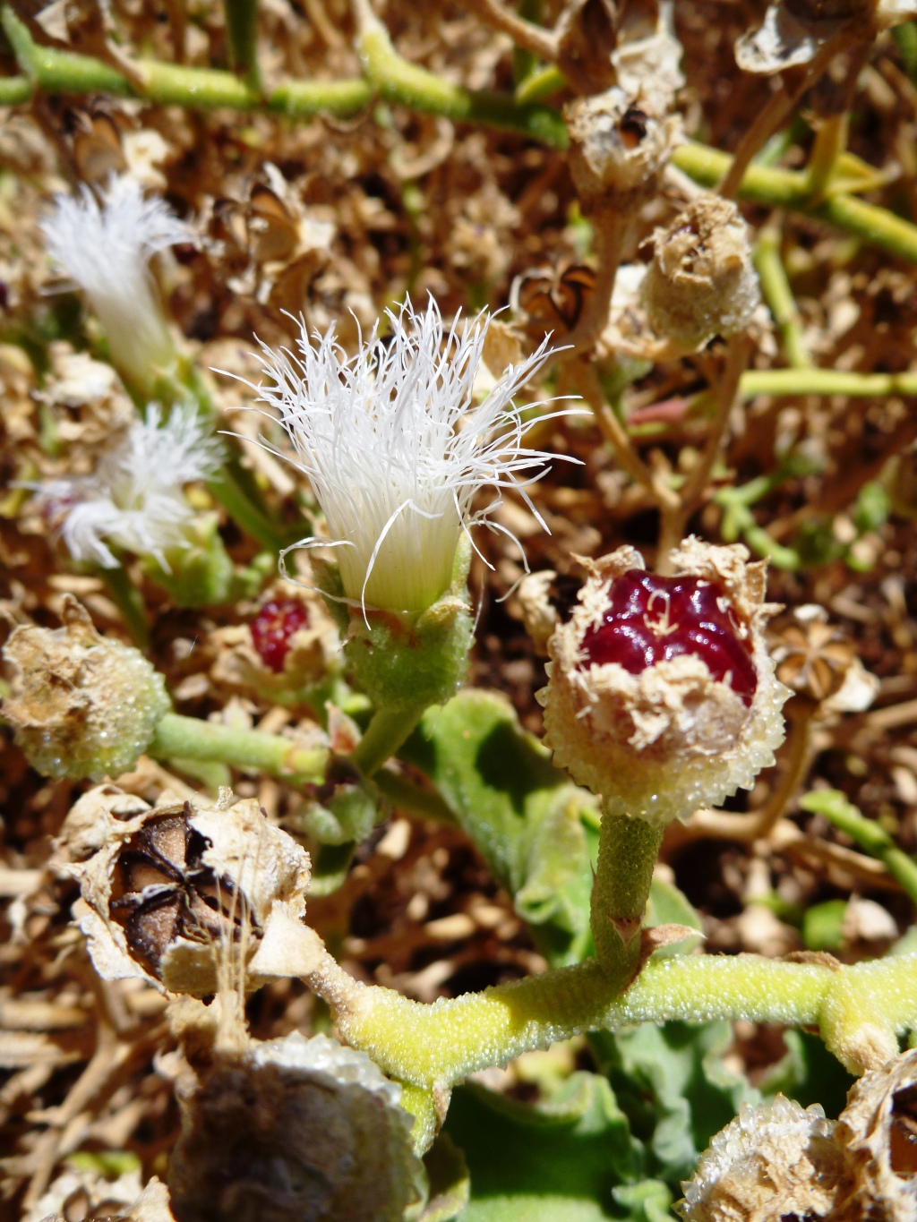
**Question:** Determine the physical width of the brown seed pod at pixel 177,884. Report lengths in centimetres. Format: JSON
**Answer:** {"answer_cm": 1.0}

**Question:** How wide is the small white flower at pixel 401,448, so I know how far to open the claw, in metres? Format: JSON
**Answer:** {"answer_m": 0.014}

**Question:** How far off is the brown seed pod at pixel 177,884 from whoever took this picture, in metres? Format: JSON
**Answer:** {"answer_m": 0.060}

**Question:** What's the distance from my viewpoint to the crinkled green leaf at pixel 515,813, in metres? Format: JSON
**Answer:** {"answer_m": 0.081}

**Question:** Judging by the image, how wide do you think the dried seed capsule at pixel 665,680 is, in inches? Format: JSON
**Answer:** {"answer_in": 0.4}

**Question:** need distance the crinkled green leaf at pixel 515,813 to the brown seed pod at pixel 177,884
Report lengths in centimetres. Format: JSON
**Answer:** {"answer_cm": 2.5}

